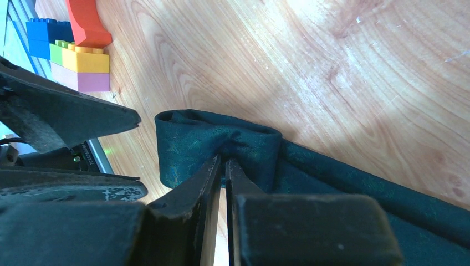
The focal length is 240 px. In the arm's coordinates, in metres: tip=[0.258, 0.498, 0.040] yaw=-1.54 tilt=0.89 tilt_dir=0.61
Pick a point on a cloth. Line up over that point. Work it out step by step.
Cloth: pixel (198, 134)
Spot straight below the gripper: (242, 152)
Gap right in the image ≈ -0.010 m
Gap up in the image ≈ 0.017 m
Image right, in the arm's axes = (cos(yaw), sin(yaw)) = (cos(-1.54), sin(-1.54)) = (0.031, -1.000)
Image up, in the arm's axes = (-sin(yaw), cos(yaw)) = (1.000, 0.031)
Move = gap right × image right + gap up × image up = -0.010 × (0.031, -1.000) + 0.017 × (1.000, 0.031) = (0.017, 0.011) m
New position = tip + move = (0.258, 0.498) + (0.017, 0.011) = (0.275, 0.509) m
Length of the move = √(0.017² + 0.011²) = 0.02025 m
Lined up before the move (within 0.02 m)? 0.02025 ≥ 0.02, so no
